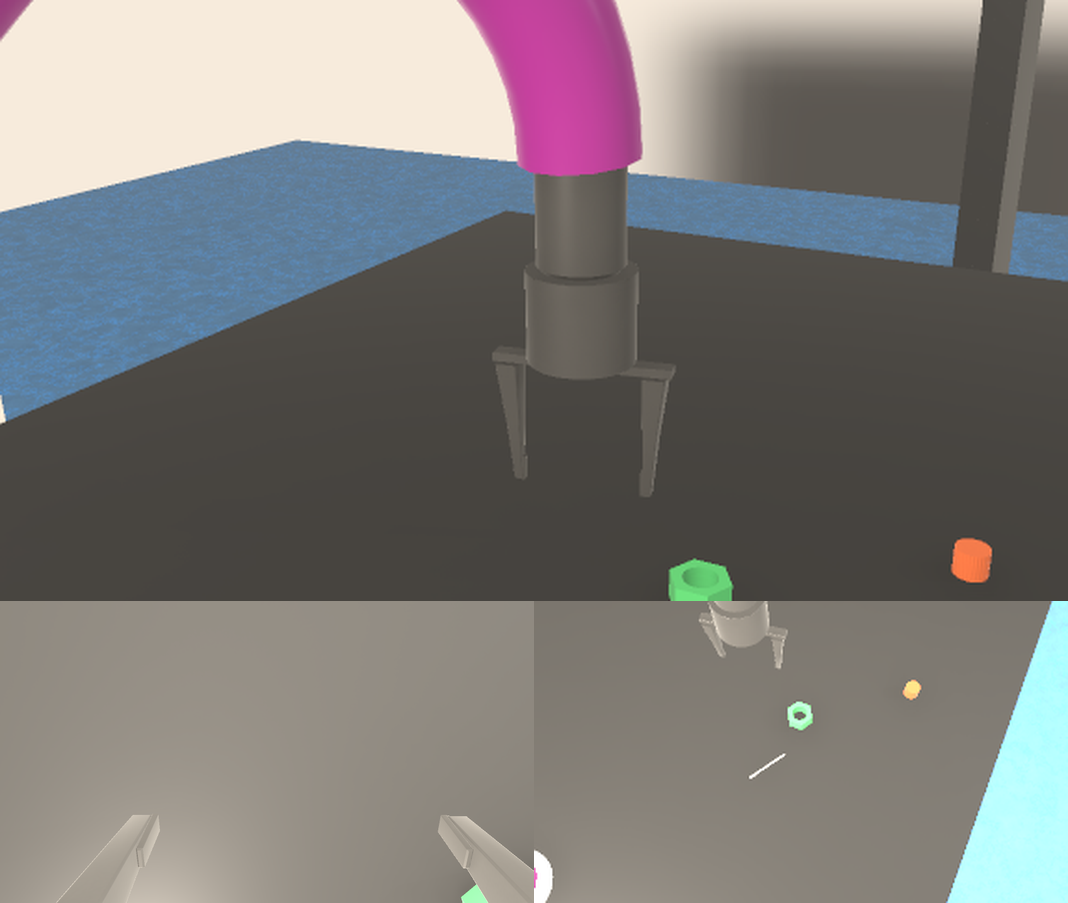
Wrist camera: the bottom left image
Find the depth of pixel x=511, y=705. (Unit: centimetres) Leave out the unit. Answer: 14
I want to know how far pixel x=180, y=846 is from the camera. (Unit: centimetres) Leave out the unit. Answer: 16
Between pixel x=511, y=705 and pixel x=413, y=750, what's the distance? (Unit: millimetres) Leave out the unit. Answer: 33
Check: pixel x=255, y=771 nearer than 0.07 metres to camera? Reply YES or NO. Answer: NO.
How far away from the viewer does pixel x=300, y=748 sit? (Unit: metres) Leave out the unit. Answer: 0.14
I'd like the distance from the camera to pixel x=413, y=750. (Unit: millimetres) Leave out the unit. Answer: 143
